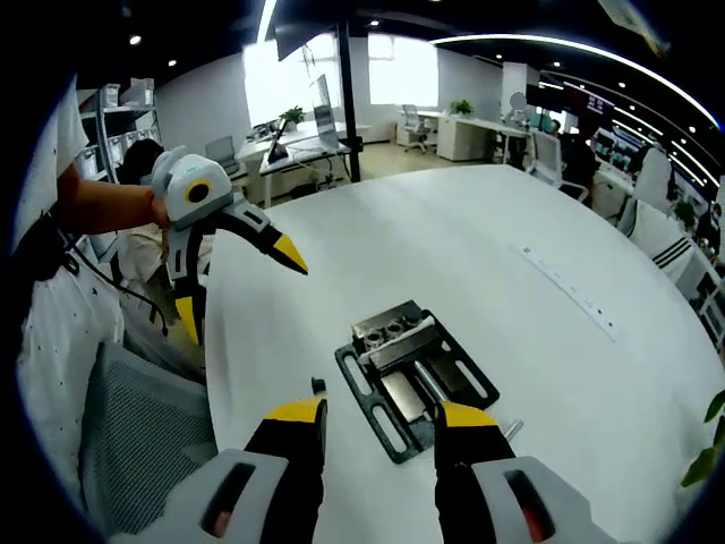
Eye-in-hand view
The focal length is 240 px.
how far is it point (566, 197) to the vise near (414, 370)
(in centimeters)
95.1
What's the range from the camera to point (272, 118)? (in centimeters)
300.4
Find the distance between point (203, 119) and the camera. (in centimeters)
237.5
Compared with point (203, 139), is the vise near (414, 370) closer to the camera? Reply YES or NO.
YES
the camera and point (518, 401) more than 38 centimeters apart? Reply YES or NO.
NO
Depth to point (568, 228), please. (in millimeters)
500
